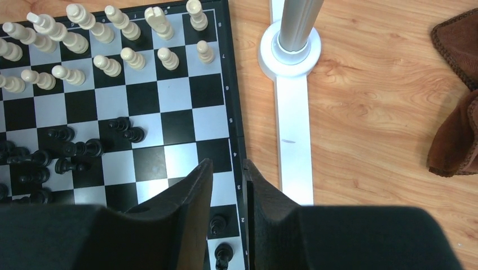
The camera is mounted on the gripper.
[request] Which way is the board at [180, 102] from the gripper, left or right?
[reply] Left.
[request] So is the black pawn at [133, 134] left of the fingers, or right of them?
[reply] Left.
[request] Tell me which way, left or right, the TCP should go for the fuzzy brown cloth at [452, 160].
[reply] Right.
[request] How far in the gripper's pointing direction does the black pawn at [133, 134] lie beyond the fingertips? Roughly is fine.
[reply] 6 centimetres.
